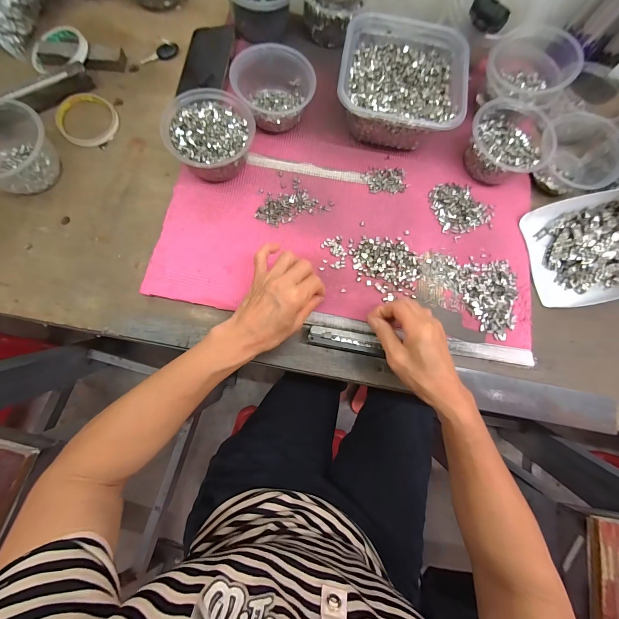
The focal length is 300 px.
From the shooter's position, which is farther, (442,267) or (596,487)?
(596,487)

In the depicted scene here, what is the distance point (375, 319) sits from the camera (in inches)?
13.69

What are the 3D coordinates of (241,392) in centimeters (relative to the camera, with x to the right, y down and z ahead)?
(-23.7, 28.8, 103.1)

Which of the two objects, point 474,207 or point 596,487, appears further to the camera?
point 596,487

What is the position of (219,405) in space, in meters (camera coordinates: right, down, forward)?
(-0.307, 0.327, 1.012)

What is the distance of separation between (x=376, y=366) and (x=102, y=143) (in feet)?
1.68

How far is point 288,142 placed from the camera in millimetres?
449

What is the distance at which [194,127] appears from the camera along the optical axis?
1.235 ft

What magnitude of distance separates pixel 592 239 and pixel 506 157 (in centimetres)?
16.8

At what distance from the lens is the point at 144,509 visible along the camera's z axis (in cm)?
83.3

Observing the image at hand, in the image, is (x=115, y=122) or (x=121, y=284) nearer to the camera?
(x=121, y=284)

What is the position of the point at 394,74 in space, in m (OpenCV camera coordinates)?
(0.129, -0.355, 0.449)

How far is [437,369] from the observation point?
0.980 feet

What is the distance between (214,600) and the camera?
221 mm

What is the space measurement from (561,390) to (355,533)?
0.34 m

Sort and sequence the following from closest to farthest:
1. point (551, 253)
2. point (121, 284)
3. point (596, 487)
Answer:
point (121, 284) < point (551, 253) < point (596, 487)

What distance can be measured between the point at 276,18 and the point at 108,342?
1.05 metres

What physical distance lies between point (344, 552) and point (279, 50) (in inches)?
25.00

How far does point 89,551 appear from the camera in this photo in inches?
8.66

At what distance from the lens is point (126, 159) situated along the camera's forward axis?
0.43 meters

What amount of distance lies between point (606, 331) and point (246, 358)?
1.635 feet

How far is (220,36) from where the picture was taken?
56.9 cm

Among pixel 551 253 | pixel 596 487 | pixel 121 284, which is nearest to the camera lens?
pixel 121 284
